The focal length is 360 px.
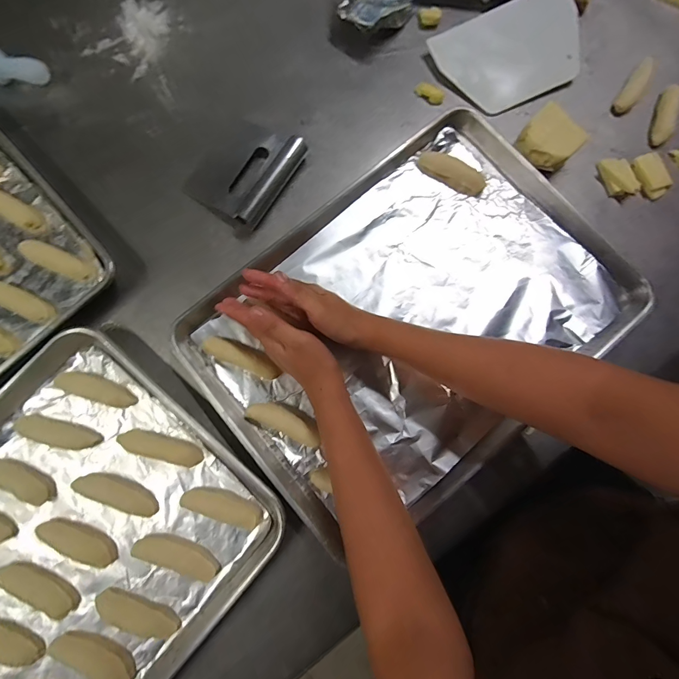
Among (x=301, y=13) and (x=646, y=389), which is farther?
(x=301, y=13)

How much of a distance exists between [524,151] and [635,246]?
0.179 meters

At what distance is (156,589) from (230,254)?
1.228ft

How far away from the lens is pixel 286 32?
1.600 feet

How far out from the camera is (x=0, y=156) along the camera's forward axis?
445 millimetres

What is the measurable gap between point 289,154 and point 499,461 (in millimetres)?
424

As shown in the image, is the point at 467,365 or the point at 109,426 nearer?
the point at 467,365

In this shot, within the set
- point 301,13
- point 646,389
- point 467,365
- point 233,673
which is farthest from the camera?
point 301,13

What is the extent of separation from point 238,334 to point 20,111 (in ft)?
1.355

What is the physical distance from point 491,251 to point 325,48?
351mm

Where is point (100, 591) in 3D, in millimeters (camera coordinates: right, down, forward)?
(-250, 264, 379)

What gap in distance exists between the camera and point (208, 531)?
388 millimetres

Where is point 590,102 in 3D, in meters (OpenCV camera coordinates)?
(0.328, -0.311, 0.474)

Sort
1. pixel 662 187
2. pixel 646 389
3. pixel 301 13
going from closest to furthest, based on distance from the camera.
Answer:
pixel 646 389 → pixel 662 187 → pixel 301 13

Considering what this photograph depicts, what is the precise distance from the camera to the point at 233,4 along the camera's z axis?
1.624 ft

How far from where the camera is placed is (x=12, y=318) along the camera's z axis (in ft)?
1.368

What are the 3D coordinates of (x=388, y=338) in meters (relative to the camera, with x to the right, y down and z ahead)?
(0.048, -0.001, 0.356)

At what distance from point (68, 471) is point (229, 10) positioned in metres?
0.622

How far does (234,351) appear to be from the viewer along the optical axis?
397 mm

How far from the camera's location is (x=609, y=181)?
0.445 metres

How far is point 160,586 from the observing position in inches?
14.95

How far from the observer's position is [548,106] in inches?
16.20

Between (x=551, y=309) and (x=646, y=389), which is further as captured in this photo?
(x=551, y=309)
